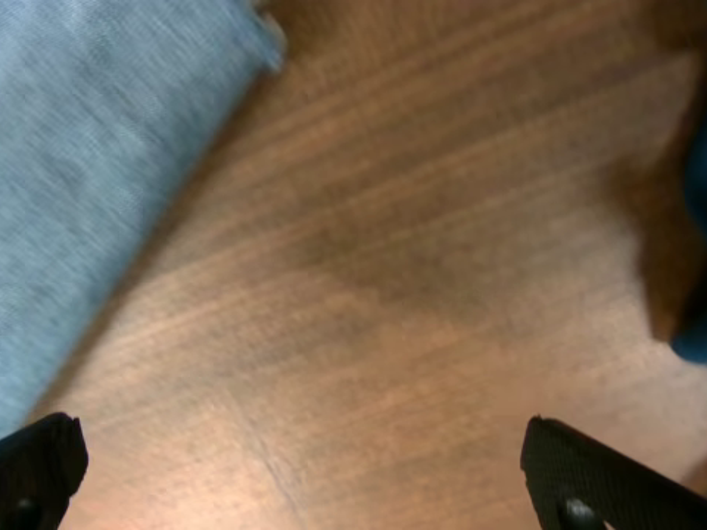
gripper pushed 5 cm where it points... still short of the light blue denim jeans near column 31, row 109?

Yes.

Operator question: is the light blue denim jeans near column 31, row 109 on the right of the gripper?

No.

